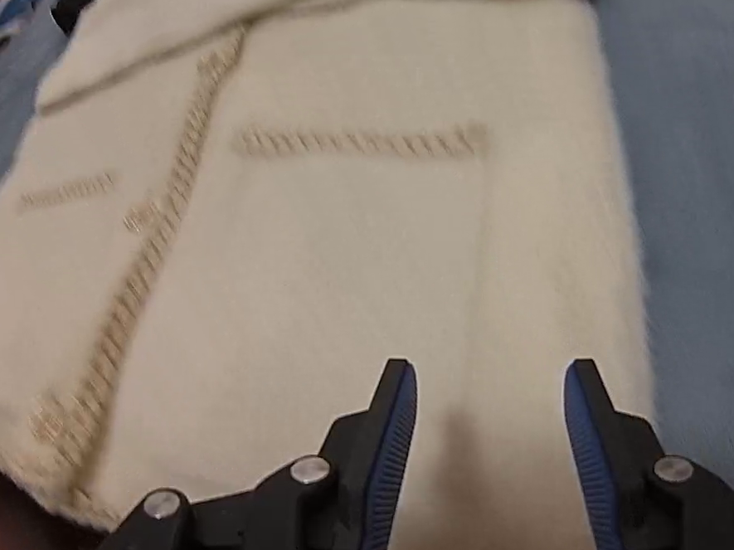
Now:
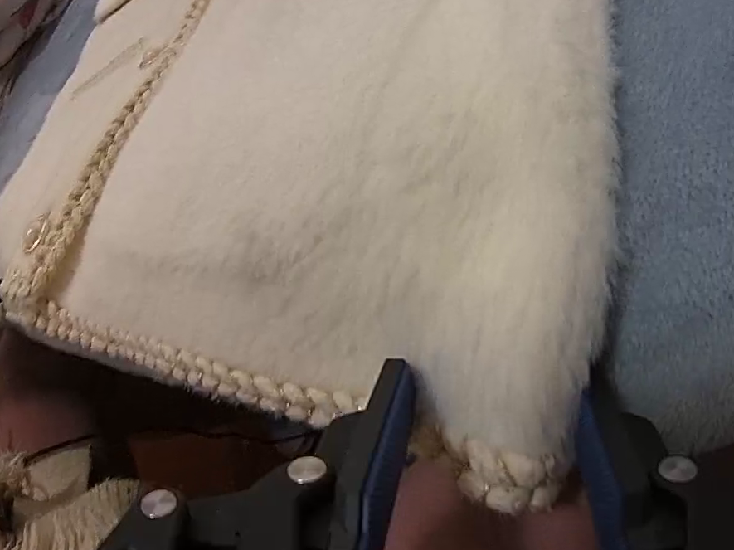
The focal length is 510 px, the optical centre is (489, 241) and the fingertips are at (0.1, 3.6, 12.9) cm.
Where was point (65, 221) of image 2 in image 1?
[82, 411]
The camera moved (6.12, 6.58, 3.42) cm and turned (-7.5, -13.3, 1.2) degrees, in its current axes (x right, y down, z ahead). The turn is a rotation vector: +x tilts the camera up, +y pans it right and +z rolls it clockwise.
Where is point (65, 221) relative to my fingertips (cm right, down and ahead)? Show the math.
Match in image 1: (82, 411)
Lens distortion: too large to triangulate
Estimated depth ~ 18.1 cm
Right of the camera ~ -20.3 cm
Down from the camera ~ -1.0 cm
From the fingertips = (right, down, depth) - fingertips = (-20.3, -1.0, 18.1) - (0.1, 3.6, 12.9) = (-20.4, -4.6, 5.2) cm
Between the fingers? no
